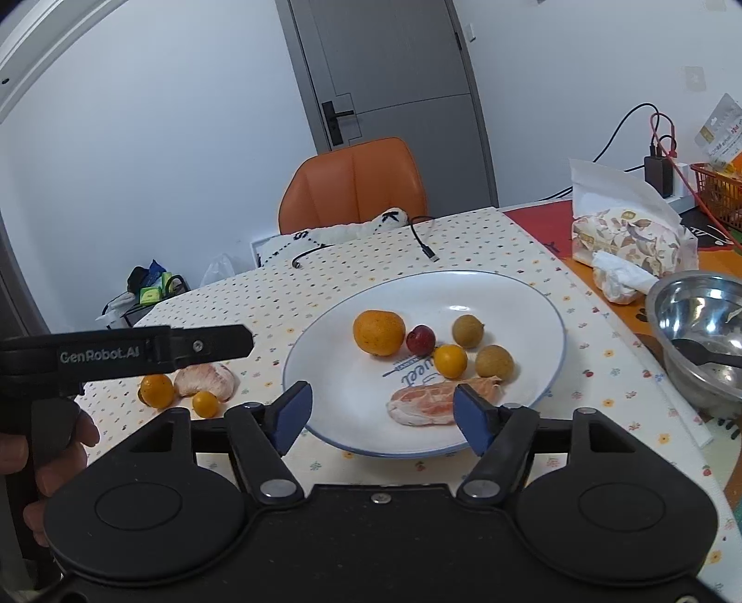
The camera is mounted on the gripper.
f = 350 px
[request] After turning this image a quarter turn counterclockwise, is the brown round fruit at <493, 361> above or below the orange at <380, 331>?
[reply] above
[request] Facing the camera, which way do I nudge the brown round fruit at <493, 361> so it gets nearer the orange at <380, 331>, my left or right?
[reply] right
